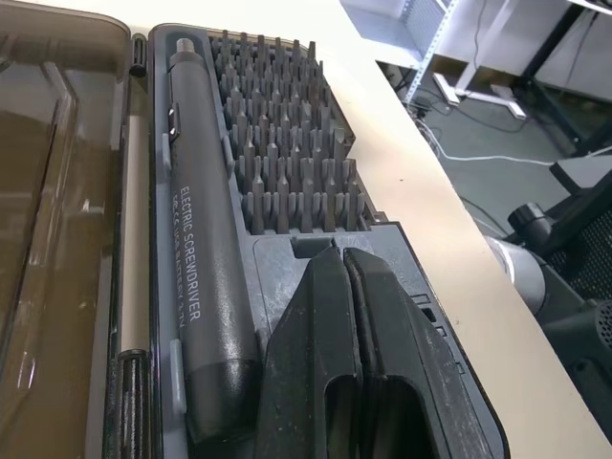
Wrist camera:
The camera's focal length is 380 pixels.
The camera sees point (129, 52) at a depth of 0.159 m.
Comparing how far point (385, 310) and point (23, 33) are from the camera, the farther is point (23, 33).
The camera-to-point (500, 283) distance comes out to 0.149 m.
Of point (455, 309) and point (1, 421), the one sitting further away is point (455, 309).
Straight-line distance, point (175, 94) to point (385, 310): 0.111 m.
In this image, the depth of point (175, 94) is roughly 0.134 m.
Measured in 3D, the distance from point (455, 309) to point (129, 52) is 0.168 m.
